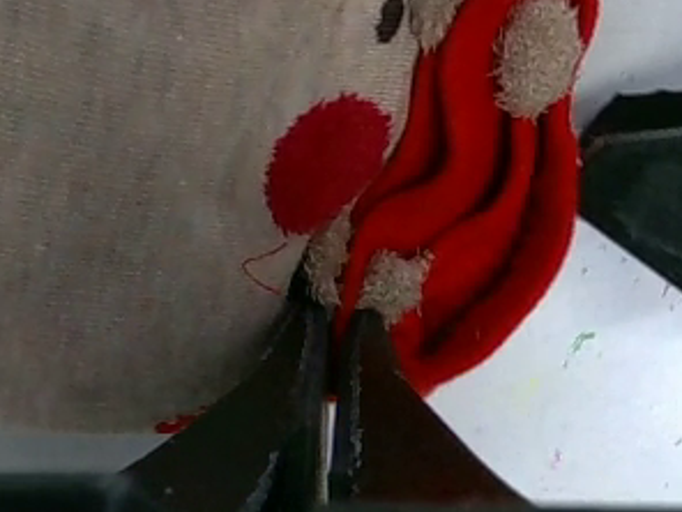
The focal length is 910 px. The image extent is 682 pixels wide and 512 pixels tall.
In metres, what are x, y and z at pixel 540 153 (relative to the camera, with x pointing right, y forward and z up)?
(0.033, 0.149, 0.017)

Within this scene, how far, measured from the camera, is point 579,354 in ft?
0.680

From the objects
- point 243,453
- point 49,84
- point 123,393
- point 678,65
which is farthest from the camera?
point 678,65

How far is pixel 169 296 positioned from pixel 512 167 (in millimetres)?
59

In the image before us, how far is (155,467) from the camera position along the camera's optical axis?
83mm

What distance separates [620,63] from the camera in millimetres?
181

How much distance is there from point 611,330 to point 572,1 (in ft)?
0.297

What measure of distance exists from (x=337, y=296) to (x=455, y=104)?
3.6 centimetres

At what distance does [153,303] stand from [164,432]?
2.4 centimetres

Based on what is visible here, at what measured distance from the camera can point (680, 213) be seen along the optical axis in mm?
140

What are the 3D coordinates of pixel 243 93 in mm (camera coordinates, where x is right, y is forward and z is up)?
(-14, 127, 23)

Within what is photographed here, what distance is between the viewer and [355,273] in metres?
0.146

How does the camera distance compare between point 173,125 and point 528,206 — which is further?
point 528,206

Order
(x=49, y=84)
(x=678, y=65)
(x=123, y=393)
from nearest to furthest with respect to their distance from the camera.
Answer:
(x=49, y=84) < (x=123, y=393) < (x=678, y=65)

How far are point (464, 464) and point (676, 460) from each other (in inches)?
7.43

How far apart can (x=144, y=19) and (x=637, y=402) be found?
0.165 m

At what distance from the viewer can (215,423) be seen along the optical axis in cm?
9.6

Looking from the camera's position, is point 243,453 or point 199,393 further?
point 199,393

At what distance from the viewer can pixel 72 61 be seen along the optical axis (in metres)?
0.115

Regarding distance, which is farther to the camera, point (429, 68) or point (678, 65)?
point (678, 65)

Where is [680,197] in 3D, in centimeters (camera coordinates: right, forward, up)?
(5.4, 14.0, 0.9)

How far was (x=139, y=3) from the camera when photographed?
0.117 metres

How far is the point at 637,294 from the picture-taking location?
212 millimetres
